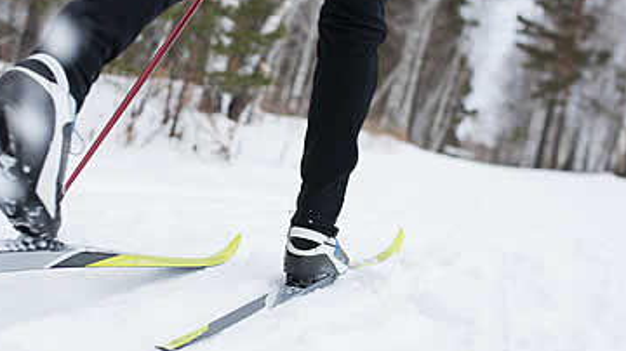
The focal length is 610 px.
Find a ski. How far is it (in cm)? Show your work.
Position in the image: (270, 301)
Opposite edges: (159, 350), (402, 244)
Size in pixels = sqrt((402 - 159)^2 + (350 - 244)^2) = 265 px
Actual size: about 65.3 cm
Distance = focal length * actual size / size in pixels = 610 * 65.3 / 265 = 150.3 cm
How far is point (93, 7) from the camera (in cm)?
127.9
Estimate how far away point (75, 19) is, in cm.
126.9
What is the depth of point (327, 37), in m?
1.716
